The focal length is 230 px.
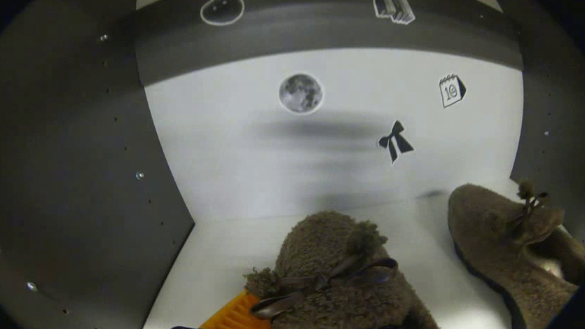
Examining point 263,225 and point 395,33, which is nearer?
point 395,33

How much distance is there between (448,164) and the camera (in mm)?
232

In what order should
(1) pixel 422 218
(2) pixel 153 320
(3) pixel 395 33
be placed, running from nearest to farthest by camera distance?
(2) pixel 153 320
(3) pixel 395 33
(1) pixel 422 218

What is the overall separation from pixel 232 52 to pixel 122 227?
0.197 metres

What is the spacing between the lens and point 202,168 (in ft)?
0.747

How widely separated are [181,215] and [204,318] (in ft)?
0.464

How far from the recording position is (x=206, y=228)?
253 millimetres

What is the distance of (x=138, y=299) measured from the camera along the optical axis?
12.3cm

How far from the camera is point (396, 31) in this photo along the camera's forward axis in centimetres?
16.5

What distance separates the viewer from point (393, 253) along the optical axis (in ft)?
0.610

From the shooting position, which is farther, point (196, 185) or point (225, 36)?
point (196, 185)

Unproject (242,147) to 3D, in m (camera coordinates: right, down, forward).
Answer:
(-0.049, -0.020, 0.219)

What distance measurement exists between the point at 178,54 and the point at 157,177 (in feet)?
0.471

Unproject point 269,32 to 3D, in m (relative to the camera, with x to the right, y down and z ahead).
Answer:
(-0.020, -0.136, 0.169)

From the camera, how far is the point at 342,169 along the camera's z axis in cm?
23.2

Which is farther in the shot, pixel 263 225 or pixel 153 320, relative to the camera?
pixel 263 225

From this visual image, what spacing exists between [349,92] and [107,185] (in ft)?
0.747

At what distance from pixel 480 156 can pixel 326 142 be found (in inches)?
8.82

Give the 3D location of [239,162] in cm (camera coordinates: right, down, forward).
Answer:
(-5.4, -0.2, 22.6)

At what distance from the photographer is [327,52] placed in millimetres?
179

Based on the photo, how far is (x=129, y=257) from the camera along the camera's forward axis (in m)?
0.135

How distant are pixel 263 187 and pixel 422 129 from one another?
18.9 cm

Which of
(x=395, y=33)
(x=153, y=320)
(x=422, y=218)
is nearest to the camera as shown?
(x=153, y=320)
